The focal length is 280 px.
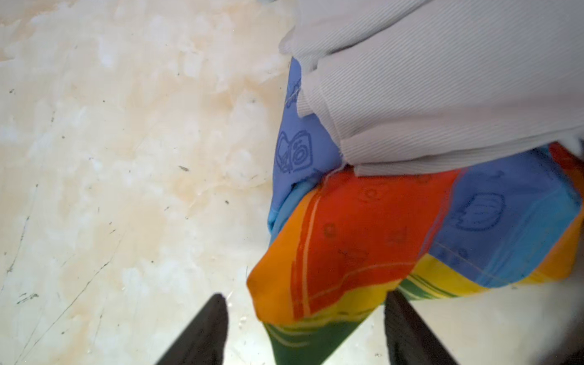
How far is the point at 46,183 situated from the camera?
201 millimetres

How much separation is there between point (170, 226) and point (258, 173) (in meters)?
0.063

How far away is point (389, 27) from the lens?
0.101 meters

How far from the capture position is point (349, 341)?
15.3cm

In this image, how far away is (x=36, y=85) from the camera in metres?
0.207

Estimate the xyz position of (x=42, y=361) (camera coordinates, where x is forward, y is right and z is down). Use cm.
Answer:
(19.6, -15.4, 10.2)

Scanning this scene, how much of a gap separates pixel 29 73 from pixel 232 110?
0.161 meters

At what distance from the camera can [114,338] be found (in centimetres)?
18.5

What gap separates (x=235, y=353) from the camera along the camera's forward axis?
6.60 inches

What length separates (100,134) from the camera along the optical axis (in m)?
0.193

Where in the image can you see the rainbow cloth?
[358,237]

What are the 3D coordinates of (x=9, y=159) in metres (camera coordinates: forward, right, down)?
(0.209, -0.196, -0.016)

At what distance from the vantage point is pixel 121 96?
0.190 metres

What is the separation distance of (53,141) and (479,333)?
0.915ft

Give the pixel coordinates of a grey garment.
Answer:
(488, 50)

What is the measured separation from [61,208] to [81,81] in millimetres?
81

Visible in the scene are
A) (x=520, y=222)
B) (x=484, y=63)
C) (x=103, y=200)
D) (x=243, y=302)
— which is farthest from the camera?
(x=103, y=200)

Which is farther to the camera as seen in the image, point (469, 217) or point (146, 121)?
point (146, 121)
